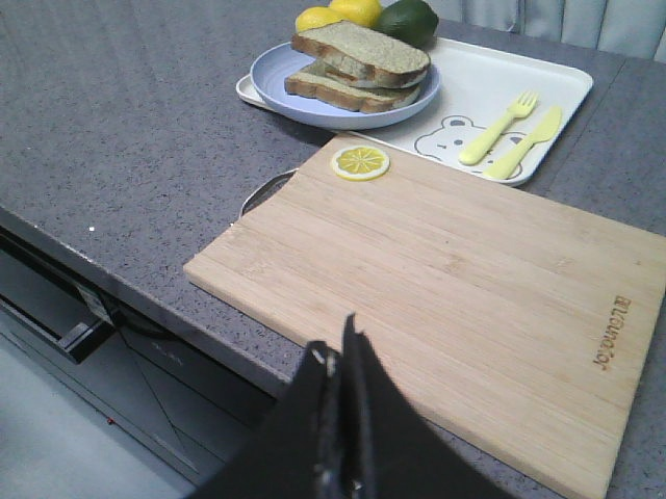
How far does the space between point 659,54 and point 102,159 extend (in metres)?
0.704

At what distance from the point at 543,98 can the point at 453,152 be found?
0.160m

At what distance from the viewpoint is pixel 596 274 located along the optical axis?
39.4 cm

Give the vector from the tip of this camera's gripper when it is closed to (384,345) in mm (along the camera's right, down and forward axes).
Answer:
(35, 44, 241)

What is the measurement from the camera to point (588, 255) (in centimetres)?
41.0

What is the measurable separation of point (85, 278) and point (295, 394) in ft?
1.499

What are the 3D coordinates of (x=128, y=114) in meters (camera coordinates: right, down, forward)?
(-0.247, -0.151, 0.633)

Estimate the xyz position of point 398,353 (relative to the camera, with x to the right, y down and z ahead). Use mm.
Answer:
(47, 80, 353)

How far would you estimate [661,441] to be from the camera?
0.318 m

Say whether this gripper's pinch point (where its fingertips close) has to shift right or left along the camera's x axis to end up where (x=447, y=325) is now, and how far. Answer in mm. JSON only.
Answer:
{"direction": "right", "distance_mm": 81}

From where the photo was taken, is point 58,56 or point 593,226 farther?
point 58,56

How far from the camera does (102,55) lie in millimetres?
759

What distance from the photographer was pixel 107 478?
1.127 metres

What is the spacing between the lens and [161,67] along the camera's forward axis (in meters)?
0.725

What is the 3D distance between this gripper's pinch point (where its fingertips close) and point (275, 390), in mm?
276

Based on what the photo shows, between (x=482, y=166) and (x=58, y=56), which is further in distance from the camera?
(x=58, y=56)

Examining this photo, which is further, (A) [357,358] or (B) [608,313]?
(B) [608,313]

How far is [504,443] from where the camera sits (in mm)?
306

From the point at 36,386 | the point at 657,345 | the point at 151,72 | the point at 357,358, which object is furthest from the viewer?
the point at 36,386

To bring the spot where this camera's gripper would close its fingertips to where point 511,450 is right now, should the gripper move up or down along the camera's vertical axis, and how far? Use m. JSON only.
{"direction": "down", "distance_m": 0.093}

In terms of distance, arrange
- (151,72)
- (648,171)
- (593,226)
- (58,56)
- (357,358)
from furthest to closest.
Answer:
(58,56) → (151,72) → (648,171) → (593,226) → (357,358)

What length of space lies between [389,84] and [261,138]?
15.4 centimetres

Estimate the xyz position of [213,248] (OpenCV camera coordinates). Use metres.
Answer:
(-0.098, 0.010, 0.435)

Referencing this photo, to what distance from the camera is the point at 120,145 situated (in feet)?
1.922

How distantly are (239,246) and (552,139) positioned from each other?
344 millimetres

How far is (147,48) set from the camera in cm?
77.1

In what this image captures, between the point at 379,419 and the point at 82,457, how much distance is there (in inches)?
51.48
